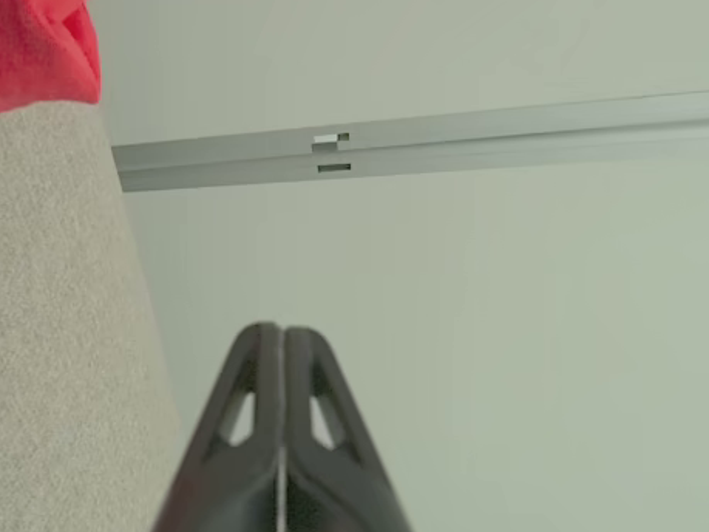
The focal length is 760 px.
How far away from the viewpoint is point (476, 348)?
2.995ft

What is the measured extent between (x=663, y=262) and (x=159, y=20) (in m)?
0.564

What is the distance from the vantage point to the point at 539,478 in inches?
41.30

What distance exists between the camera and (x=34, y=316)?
24.3 cm

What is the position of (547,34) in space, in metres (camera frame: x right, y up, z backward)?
(0.162, 0.197, -0.689)

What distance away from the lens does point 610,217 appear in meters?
0.811

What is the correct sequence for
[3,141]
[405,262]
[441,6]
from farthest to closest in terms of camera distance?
[405,262], [441,6], [3,141]

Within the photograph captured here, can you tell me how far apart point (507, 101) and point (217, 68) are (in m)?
0.266

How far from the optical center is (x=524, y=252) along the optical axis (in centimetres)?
83.5

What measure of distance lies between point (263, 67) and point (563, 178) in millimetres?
314

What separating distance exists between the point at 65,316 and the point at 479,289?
641 mm

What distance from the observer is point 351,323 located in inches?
35.01

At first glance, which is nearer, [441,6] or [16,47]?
[16,47]

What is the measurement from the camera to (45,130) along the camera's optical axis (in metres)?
0.259

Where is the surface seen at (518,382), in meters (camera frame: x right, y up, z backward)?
(0.194, -0.142, -0.943)

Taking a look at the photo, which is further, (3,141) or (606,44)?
(606,44)

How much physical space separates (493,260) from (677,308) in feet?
0.703

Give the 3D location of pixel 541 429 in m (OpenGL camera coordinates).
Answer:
(0.234, -0.208, -0.993)

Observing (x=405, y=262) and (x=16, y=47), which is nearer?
(x=16, y=47)

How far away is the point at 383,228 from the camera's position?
814mm

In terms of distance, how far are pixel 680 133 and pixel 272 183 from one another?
38.6 centimetres

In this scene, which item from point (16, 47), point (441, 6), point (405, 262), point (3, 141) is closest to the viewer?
point (16, 47)

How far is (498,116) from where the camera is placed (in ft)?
2.413
